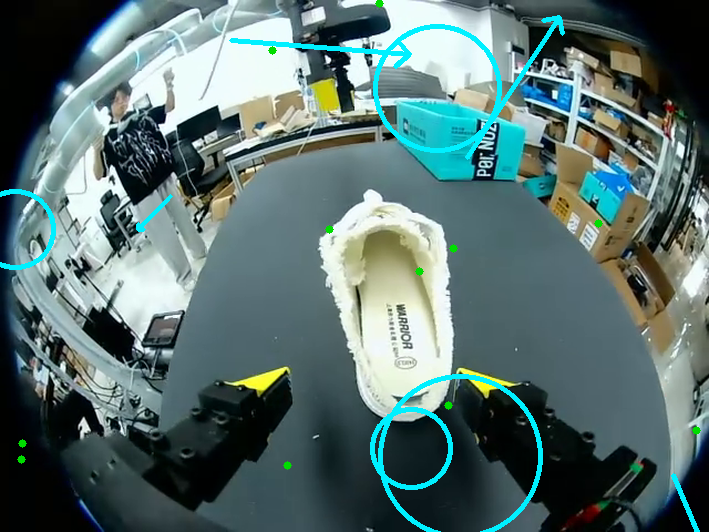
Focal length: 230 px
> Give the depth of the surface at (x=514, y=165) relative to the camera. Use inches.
Roughly 16.7 inches
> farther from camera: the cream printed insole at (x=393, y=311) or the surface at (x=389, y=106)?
The surface at (x=389, y=106)
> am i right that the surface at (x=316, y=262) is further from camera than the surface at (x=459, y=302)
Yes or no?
Yes
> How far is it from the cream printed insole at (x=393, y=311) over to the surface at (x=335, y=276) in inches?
Roughly 3.0 inches
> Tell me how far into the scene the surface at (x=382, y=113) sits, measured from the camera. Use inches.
Roughly 46.3 inches
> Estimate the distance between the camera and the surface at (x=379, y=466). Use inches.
Roughly 5.7 inches
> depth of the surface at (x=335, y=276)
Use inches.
Roughly 6.5 inches
